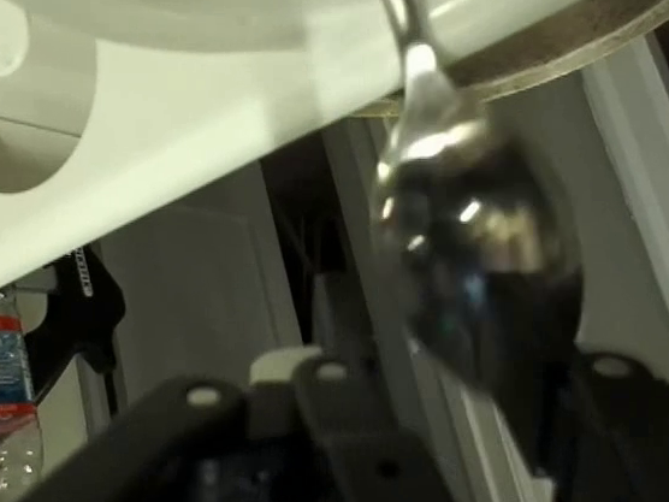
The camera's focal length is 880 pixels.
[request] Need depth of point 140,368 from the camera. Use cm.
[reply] 217.4 cm
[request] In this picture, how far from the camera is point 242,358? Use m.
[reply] 2.501 m
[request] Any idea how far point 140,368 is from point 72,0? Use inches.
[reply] 83.2 in
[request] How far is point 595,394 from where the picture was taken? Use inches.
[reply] 4.9 in
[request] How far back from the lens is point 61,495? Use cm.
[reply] 9.8 cm
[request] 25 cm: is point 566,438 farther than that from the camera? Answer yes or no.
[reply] No
